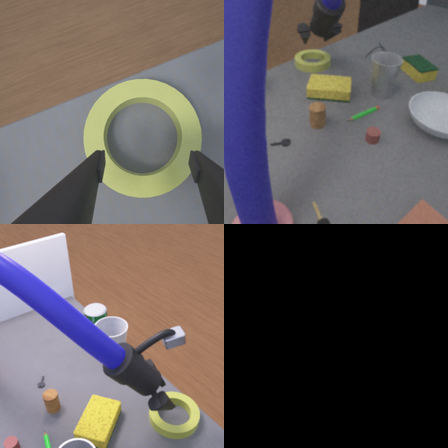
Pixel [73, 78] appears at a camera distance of 46 inches.
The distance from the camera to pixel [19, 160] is 9 inches.
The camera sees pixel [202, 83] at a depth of 9 inches.
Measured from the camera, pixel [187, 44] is 45 inches away.
